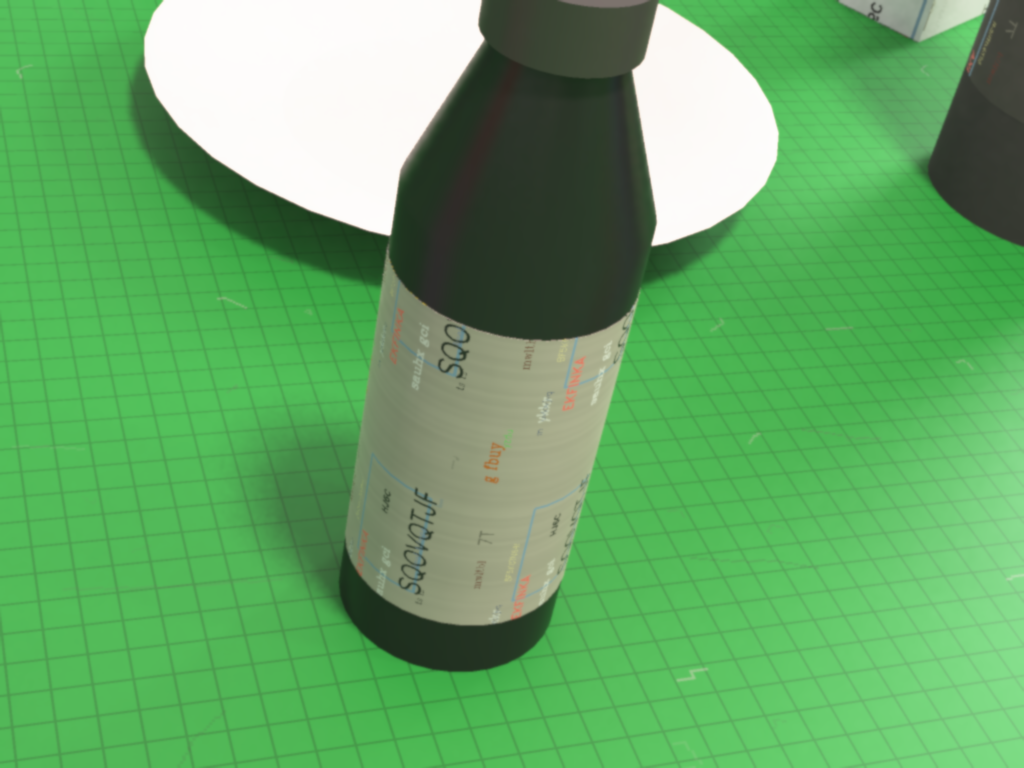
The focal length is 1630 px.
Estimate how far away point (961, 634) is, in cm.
38.6
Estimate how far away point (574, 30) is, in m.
0.267
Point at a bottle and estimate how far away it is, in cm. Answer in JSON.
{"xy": [500, 334], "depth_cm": 29.4}
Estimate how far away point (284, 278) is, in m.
0.451
